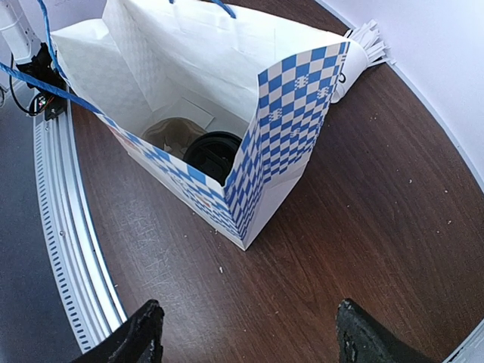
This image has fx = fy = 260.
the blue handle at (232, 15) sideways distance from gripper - 1.3 centimetres to the left
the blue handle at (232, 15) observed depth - 17.9 centimetres
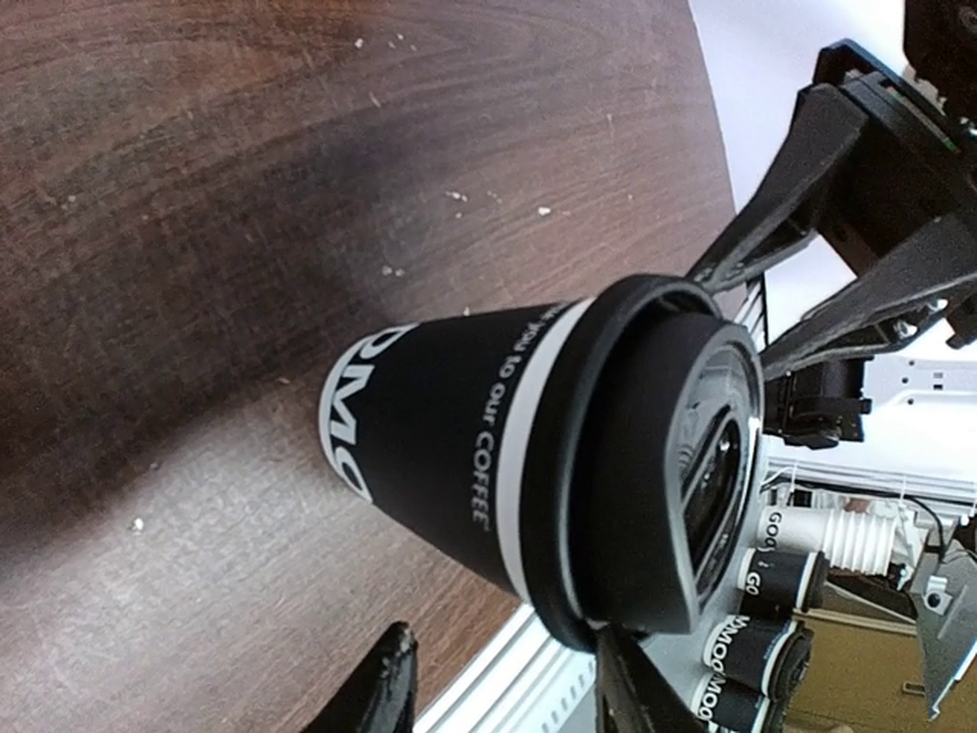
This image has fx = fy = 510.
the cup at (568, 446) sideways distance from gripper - 1.0 centimetres to the right
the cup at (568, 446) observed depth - 8.8 centimetres
